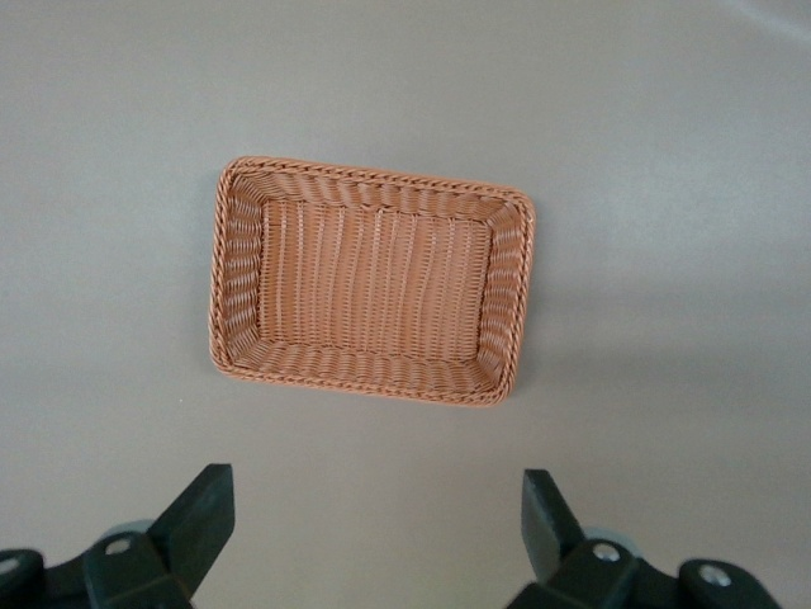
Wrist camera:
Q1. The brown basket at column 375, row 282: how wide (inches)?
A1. 9.5 in

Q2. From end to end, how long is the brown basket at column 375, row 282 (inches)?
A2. 13.5 in

